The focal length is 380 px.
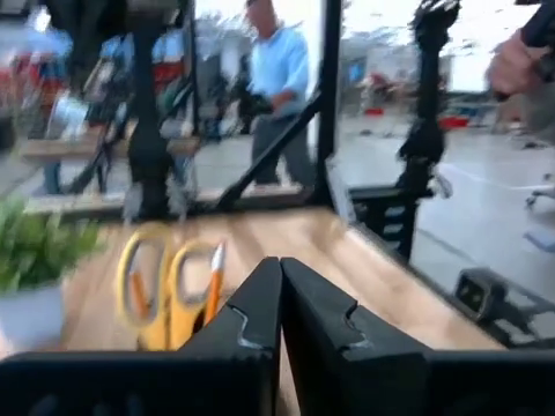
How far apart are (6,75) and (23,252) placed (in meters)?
5.218

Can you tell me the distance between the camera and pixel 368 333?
64 mm

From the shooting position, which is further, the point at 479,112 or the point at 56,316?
the point at 479,112

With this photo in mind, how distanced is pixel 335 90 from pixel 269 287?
2.364 feet

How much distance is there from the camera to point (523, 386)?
3.8cm

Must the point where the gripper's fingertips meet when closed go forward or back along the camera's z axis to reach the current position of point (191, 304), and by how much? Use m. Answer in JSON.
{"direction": "forward", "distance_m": 0.151}

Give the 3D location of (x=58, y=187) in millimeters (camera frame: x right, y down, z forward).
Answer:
(-1062, -98, 1739)

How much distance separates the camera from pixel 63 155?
158.0 centimetres

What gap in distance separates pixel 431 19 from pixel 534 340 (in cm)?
60.8

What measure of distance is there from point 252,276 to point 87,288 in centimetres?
48.5

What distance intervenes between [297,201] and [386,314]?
1.334ft

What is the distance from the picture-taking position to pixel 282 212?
0.809 metres

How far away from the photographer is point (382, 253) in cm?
62.3

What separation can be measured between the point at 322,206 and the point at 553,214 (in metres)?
3.551

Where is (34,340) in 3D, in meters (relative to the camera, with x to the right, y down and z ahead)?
(-0.259, 0.141, 0.377)

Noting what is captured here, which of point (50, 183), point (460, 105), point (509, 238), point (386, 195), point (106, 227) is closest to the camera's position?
point (106, 227)

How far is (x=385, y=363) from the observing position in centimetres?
4.7

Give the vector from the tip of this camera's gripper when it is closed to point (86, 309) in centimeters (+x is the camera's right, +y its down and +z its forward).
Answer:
(-24.0, 10.5, 33.6)

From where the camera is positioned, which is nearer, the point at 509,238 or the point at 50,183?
the point at 50,183

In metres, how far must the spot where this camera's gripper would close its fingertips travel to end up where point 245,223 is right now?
0.630

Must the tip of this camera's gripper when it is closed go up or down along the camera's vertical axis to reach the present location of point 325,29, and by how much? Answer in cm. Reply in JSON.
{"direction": "up", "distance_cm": 35.4}

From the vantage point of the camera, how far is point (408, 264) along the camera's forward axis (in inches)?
23.18

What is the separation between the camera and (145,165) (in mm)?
710

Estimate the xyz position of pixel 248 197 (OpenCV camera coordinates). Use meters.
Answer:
(-0.067, -0.024, 0.833)

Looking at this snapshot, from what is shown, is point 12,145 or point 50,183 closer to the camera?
point 50,183

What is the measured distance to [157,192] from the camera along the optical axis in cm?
73.1

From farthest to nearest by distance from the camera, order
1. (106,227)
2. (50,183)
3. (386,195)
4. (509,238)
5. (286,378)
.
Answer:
(509,238) > (50,183) > (386,195) > (106,227) > (286,378)
